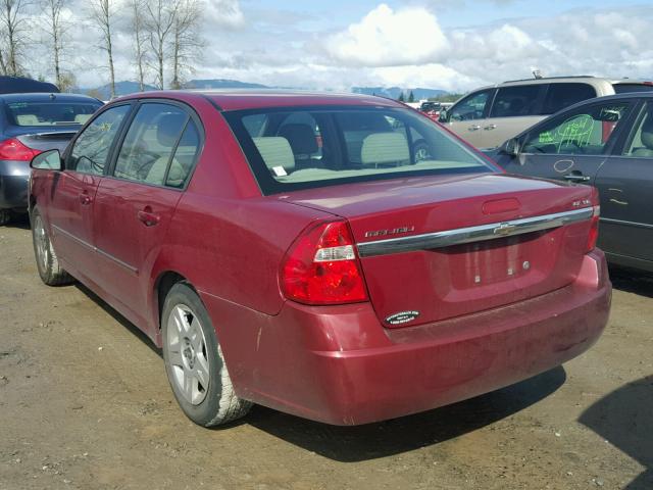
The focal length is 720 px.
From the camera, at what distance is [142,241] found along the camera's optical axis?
3.76 m

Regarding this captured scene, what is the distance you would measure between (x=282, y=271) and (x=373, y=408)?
2.04ft

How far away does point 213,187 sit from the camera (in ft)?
10.7

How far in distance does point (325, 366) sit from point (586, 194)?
1563 millimetres

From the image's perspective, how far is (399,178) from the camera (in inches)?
133

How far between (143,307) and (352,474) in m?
1.55

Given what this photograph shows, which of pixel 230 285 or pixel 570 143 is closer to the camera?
pixel 230 285

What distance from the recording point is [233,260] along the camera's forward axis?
2.99 metres

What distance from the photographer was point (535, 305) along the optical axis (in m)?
3.12

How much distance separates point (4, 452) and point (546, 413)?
259 centimetres

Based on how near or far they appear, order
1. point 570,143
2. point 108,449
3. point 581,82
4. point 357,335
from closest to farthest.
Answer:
1. point 357,335
2. point 108,449
3. point 570,143
4. point 581,82

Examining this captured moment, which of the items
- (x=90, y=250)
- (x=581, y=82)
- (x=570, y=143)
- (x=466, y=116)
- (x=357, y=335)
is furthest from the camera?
(x=466, y=116)

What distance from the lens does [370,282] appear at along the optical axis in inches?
106

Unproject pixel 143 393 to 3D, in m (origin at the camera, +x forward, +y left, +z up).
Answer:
(3.93, 1.00, -0.81)

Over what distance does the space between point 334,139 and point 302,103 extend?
317 mm

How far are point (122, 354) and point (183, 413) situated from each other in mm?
1050

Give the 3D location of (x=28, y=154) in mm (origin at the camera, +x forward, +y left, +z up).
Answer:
(8445, 3508, 1061)

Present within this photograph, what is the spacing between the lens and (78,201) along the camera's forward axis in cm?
478

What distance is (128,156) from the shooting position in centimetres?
427

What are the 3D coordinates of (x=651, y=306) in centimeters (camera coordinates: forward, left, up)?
(541, -245, -46)

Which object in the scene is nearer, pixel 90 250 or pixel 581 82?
pixel 90 250

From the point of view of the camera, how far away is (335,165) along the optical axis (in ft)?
11.5

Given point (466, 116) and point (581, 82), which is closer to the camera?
point (581, 82)
